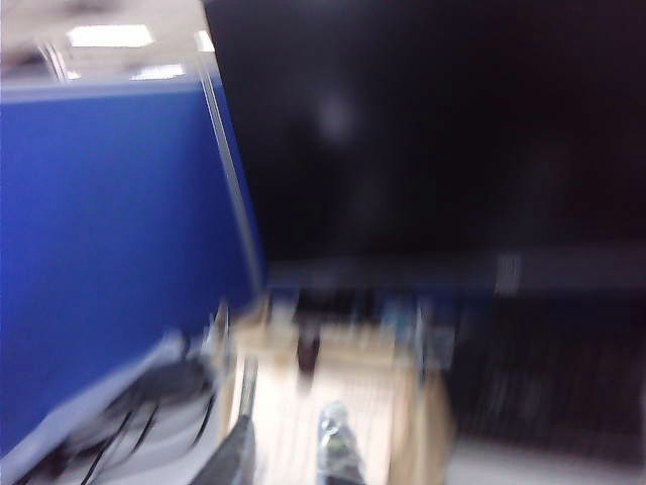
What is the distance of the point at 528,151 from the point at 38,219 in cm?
56.3

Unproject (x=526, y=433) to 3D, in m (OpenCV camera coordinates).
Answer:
(0.185, 0.181, 0.432)

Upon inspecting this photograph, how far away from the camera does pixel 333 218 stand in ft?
1.820

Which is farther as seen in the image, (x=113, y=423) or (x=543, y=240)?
(x=113, y=423)

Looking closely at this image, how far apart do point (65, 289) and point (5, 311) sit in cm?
7.0

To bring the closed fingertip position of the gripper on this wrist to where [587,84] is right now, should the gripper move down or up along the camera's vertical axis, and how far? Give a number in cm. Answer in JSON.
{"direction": "up", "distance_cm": 16.9}

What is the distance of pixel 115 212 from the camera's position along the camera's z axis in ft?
2.131

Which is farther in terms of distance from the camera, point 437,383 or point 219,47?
point 219,47

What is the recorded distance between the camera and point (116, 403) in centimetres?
63.0

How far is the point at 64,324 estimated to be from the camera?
1.964 ft

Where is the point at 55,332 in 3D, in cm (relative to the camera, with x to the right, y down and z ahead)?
(-35.1, 11.8, 59.1)

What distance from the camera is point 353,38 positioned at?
46.8 centimetres

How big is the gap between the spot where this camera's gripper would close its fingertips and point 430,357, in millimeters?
313

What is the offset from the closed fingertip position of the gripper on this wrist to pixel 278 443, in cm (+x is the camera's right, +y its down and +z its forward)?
(-3.6, 14.2, 31.3)

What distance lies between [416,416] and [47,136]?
53.5 cm

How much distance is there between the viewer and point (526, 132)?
1.393ft

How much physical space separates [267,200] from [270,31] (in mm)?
198

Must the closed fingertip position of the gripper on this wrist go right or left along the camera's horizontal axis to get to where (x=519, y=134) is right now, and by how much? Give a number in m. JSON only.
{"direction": "right", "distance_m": 0.186}

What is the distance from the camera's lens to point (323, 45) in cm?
48.6

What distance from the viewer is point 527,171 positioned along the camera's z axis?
0.435 metres

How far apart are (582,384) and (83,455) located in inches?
21.97

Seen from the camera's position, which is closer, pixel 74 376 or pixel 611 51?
pixel 611 51

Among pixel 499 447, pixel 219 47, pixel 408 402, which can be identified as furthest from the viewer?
pixel 219 47

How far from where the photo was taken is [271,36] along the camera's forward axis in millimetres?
513

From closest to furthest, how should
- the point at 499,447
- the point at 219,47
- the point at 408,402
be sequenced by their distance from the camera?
the point at 408,402
the point at 499,447
the point at 219,47

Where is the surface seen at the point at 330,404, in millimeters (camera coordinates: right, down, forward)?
(2, 139, 391)

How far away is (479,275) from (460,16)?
0.832ft
